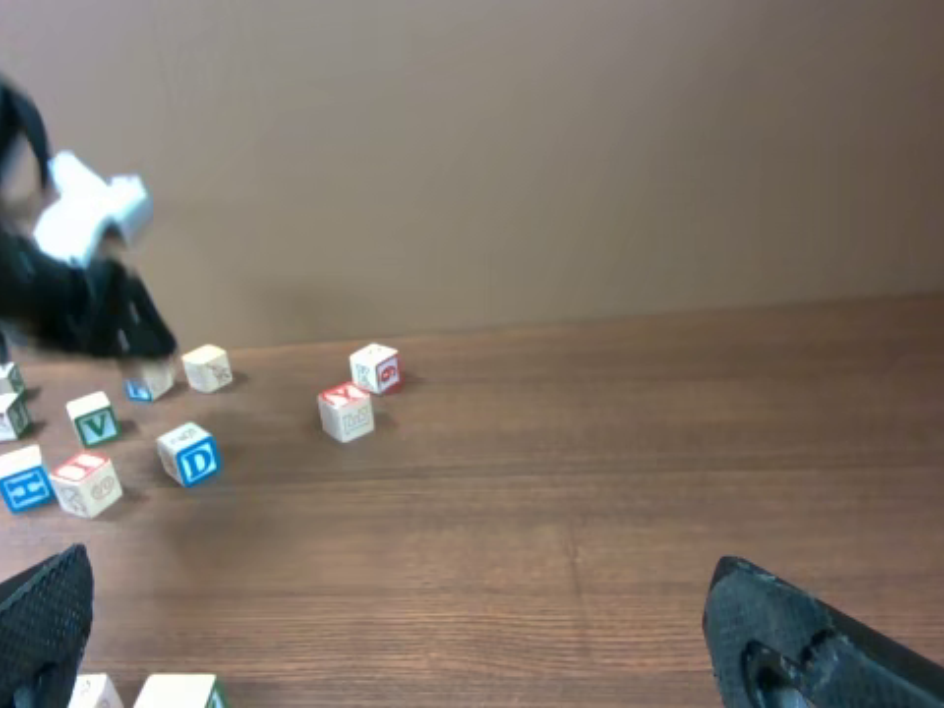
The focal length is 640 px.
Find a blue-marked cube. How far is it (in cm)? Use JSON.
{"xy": [183, 445], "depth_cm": 43.7}
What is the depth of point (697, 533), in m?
0.347
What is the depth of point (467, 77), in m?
0.533
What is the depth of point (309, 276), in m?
0.616
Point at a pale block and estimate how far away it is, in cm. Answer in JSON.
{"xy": [347, 410], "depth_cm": 46.4}
